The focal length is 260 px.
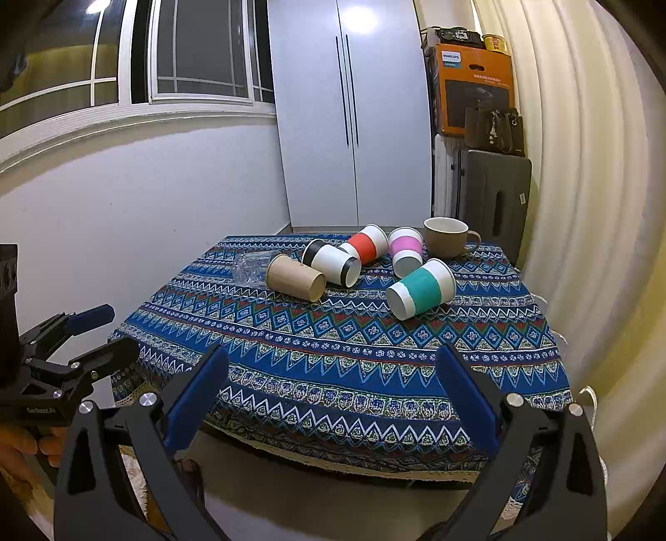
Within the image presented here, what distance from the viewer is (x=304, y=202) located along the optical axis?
1742 mm

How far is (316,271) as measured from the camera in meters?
0.41

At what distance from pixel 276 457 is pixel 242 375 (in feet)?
1.37

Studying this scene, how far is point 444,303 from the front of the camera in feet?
1.26

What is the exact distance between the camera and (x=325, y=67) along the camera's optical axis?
1196 millimetres

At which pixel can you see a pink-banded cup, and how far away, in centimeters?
[406,250], 44.0 centimeters

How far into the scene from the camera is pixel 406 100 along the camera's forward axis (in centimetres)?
121.1

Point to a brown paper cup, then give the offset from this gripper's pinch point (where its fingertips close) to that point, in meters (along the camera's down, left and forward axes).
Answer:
[294, 277], offset (-0.034, 0.058, 0.280)

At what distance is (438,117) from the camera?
1108 mm

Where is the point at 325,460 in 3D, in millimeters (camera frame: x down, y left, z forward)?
(265, 6, 297)

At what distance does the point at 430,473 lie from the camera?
24.0 centimetres

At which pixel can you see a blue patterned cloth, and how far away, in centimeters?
(354, 354), 31.9 centimeters

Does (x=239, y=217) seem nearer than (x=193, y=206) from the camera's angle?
No

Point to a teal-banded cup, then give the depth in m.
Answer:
(421,289), 0.339 m

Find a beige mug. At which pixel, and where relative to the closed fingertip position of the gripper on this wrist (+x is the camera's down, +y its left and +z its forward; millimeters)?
(448, 237), offset (-114, -235, 338)

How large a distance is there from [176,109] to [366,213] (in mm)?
1306

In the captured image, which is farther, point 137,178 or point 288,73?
point 288,73

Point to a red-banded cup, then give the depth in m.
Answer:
[365, 244], 0.485 m

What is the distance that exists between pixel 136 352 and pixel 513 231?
135.8cm

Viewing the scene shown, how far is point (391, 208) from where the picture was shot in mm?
1607

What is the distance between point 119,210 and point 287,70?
1365 millimetres

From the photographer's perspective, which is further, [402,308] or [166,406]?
[402,308]

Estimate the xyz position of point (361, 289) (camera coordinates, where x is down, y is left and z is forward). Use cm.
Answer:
(2.3, -5.5, 44.3)
